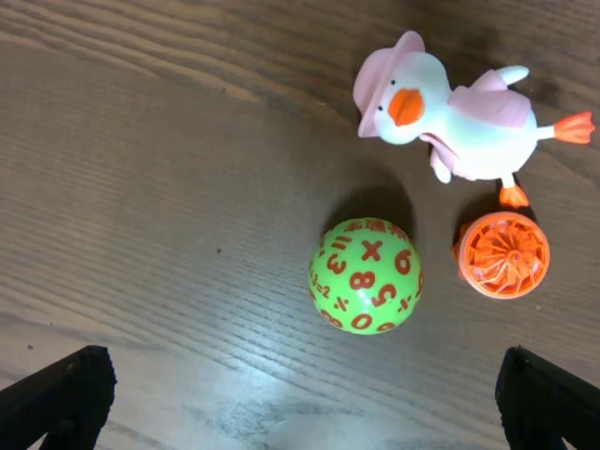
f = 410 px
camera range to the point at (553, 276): 26.1 cm
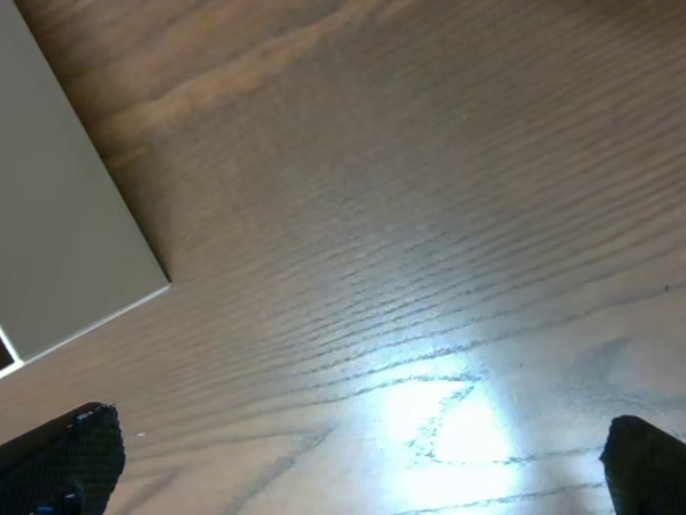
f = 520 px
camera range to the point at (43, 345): 20.8 cm
